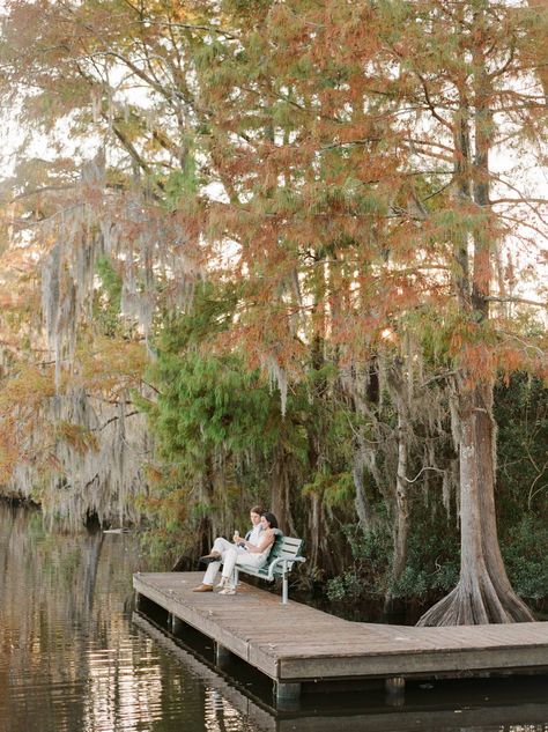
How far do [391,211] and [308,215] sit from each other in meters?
1.20

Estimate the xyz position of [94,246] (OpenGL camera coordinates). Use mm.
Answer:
(-2656, 1759, -16109)

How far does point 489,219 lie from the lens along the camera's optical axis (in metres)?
10.8

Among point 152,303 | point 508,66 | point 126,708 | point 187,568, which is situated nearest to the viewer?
point 126,708

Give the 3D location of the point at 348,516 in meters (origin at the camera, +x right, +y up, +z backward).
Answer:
(1.26, -2.55, -18.50)

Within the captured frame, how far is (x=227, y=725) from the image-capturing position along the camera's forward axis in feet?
26.6

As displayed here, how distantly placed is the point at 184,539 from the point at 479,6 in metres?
11.3

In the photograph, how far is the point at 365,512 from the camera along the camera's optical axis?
57.5 ft

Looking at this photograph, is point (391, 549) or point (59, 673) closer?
point (59, 673)

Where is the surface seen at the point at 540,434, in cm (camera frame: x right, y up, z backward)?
(413, -106, -1692)

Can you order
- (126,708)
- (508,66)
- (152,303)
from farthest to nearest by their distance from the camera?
(152,303) → (508,66) → (126,708)

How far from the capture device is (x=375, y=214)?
11.8 metres

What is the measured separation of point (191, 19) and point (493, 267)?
329 inches

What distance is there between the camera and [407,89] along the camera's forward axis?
11.4 meters

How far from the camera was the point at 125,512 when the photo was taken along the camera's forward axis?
1125 inches

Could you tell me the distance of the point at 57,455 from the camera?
64.0 ft

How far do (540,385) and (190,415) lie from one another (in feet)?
17.4

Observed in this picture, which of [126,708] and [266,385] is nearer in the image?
[126,708]

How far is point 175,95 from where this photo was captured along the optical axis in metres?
16.5

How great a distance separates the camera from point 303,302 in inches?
603

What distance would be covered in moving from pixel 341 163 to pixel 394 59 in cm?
131

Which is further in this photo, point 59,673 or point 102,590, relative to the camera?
point 102,590

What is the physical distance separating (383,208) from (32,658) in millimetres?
5806
